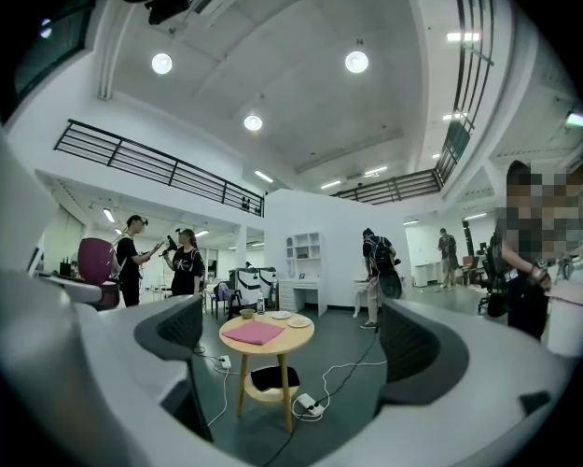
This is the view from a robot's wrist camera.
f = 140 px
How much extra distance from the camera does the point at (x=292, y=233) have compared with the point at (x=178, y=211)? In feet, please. about 3.5 feet
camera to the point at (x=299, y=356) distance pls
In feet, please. about 4.4 feet
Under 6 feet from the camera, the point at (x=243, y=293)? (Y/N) N
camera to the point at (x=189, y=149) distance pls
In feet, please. about 9.7 feet
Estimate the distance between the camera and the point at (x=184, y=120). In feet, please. about 8.4 feet
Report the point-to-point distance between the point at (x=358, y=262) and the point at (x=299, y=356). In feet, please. about 7.0 feet
